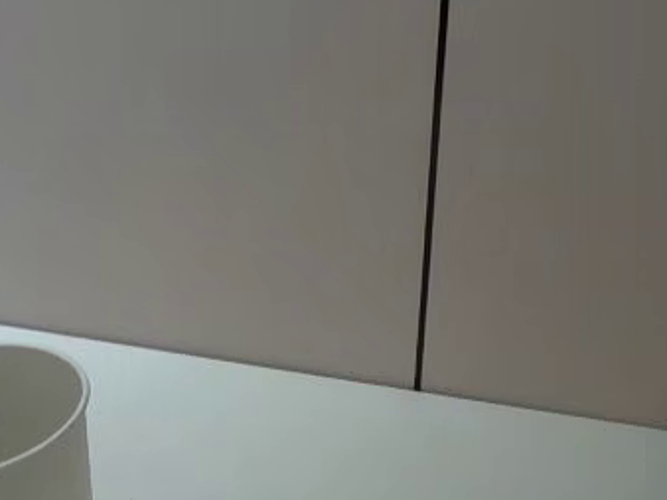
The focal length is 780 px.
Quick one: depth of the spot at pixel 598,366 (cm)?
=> 50.7 centimeters.
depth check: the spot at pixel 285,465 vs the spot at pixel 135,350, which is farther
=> The spot at pixel 135,350.
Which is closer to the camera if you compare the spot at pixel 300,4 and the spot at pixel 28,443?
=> The spot at pixel 28,443.
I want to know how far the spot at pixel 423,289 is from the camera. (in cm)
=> 52.2 centimeters.
